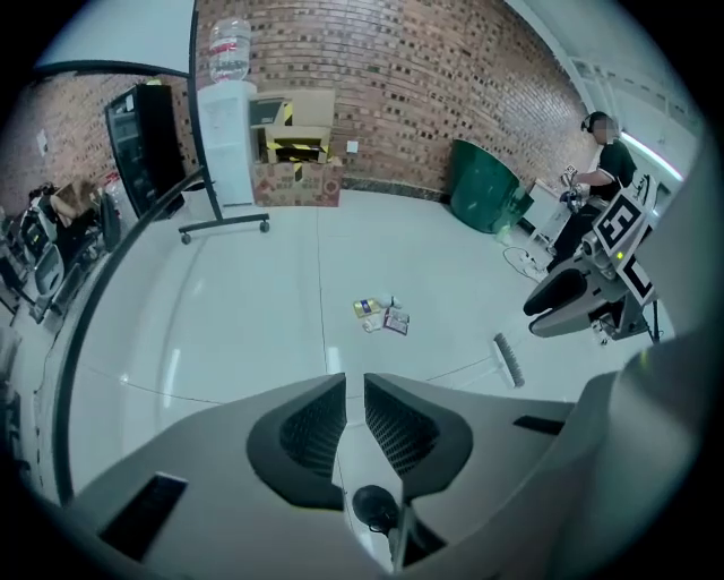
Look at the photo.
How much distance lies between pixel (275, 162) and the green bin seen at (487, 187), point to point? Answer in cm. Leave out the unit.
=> 162.2
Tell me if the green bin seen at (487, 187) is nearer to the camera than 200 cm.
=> Yes
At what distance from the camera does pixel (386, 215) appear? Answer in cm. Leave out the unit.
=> 124.3
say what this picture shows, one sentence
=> A fisheye wrist view over a gripper's black-padded jaws, facing a glossy white floor with a few small packets and a brush on it, and a brick wall behind.
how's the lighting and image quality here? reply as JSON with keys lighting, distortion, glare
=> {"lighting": "bright indoor", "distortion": "strong fisheye with dark corners", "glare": "reflections on the glossy floor"}
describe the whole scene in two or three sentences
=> It's an indoor room with a shiny pale floor and a brick wall, with a water dispenser and stacked cardboard boxes at the back and a large green bin further right. A few small packets lie on the open floor, with a brush off to the right. A person in a dark top stands at the right near another gripper with black and white markers, and there's clutter along the left side.
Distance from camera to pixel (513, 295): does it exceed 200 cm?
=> No
